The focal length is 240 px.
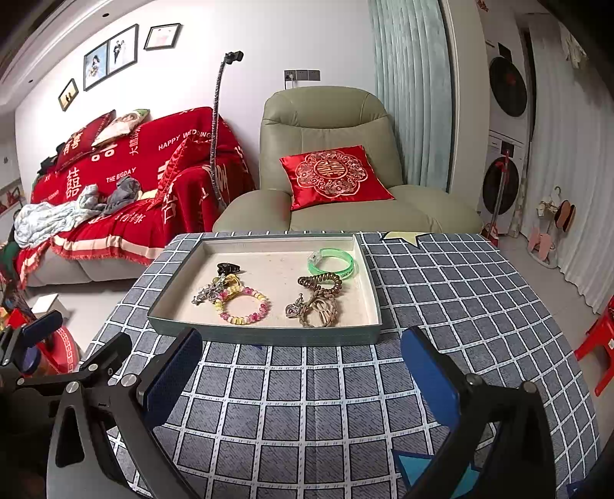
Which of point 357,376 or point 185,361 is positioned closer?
point 185,361

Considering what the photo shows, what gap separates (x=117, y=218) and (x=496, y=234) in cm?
226.1

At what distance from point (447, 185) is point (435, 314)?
1.069 m

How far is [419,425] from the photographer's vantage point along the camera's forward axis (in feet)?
0.532

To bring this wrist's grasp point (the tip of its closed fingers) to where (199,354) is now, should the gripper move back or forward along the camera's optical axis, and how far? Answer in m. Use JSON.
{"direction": "back", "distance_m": 0.036}

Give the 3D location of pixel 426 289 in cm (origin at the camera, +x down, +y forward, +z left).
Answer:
(4.1, 32.3, -19.2)

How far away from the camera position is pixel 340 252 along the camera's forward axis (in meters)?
0.394

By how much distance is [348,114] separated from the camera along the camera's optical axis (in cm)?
108.9

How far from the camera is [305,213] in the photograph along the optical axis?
817 mm

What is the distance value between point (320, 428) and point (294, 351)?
0.316 feet

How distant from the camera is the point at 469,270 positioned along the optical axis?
353 mm

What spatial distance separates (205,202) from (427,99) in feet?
3.744

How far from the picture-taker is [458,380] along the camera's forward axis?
0.057m

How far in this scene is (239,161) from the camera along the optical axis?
1360mm

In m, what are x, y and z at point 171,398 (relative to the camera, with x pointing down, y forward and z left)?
(0.050, 0.066, 0.047)

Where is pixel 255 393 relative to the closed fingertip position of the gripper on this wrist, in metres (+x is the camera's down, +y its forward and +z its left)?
(0.096, 0.080, 0.046)

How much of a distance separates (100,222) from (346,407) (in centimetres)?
142.1

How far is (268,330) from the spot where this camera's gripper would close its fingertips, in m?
0.122

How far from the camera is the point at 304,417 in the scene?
0.608 feet

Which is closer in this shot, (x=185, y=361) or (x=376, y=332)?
(x=185, y=361)

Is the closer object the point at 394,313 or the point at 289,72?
the point at 394,313

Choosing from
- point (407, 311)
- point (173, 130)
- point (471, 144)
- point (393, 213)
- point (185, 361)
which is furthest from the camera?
point (173, 130)

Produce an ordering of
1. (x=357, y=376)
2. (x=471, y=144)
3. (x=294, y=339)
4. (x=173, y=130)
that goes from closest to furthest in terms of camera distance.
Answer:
(x=357, y=376), (x=294, y=339), (x=471, y=144), (x=173, y=130)

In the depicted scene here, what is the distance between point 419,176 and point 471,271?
968 mm

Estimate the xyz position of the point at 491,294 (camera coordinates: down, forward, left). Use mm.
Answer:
(54, 292, -314)

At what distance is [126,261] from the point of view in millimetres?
956

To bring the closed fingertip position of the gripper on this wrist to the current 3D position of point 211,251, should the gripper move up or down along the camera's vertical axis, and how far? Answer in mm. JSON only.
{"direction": "up", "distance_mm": 57}
